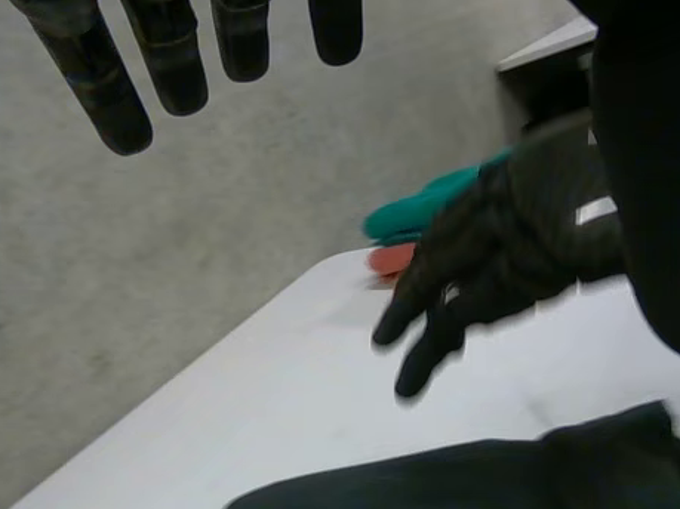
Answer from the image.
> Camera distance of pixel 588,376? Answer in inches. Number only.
16.5
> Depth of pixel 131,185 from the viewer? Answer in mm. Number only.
755
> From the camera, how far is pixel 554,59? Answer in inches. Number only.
80.6
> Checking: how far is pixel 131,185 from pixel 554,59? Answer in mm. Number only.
1752
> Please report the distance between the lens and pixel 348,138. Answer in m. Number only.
1.124
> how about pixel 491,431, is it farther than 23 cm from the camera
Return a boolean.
True
